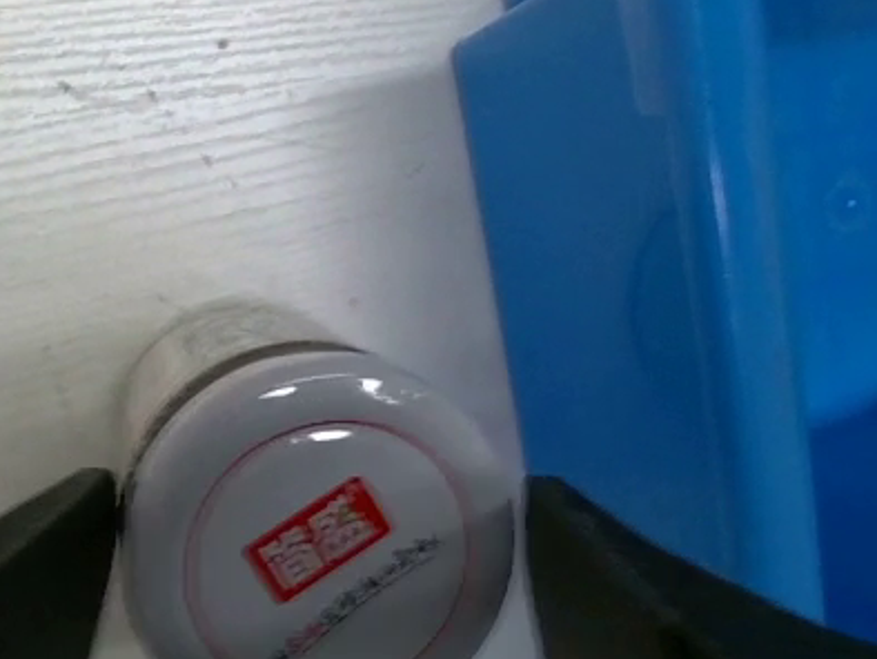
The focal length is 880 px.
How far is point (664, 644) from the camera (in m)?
0.08
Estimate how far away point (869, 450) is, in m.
0.24
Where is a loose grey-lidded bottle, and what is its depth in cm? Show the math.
Pixel: (317, 562)
Opposite edges: (125, 520), (513, 520)
Apparent span = 513 − 125 = 388 px
Actual span ≈ 6.0 cm
Distance from the camera = focal length × actual span ÷ apparent span = 880 × 6.0 ÷ 388 = 13.6 cm
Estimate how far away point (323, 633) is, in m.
0.13
